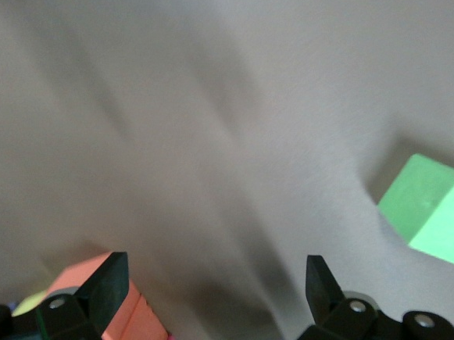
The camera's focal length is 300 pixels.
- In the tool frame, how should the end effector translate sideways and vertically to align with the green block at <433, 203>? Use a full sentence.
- To center the green block at <433, 203> on the tool axis, the gripper moves 6.0in to the right and 0.9in up.
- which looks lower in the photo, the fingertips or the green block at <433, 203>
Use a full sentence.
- The fingertips are lower in the photo.
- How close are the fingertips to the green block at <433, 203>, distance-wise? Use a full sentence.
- Distance from the claw tips to the green block at <433, 203> is estimated at 6.5in.
